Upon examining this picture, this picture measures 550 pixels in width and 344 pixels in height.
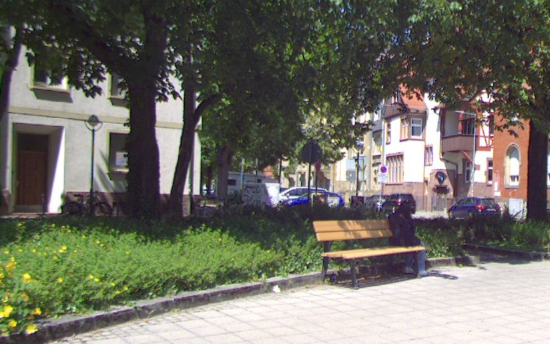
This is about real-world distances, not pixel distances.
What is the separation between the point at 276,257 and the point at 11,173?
811 inches

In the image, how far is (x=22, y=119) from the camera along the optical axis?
88.1ft

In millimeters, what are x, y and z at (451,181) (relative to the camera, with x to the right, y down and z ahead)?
(15482, 766, 56640)

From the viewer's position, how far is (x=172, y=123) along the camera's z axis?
30.2 meters

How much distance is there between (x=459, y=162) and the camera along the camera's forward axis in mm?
56609

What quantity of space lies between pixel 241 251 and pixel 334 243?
5.60 feet

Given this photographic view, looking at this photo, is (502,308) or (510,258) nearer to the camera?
(502,308)

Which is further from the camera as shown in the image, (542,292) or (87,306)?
(542,292)

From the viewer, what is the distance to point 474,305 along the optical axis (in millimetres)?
7511

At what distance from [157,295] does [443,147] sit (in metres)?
51.6

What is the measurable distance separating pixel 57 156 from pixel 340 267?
68.5ft

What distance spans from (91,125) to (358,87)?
16.8m

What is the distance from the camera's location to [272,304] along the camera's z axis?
7.27 m

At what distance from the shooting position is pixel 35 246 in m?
7.49

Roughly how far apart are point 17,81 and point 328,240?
20.7 metres

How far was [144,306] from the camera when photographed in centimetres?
657

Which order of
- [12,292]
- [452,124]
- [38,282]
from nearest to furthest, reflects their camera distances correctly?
[12,292] < [38,282] < [452,124]

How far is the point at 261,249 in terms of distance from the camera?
340 inches

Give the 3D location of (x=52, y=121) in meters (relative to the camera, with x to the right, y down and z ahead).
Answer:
(-8.59, -1.87, 27.52)

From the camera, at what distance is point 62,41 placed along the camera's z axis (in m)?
12.6

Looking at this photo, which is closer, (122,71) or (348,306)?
(348,306)

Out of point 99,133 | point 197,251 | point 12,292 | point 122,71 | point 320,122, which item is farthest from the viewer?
point 320,122

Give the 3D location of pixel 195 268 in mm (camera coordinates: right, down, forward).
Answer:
(-862, 1032, 7540)
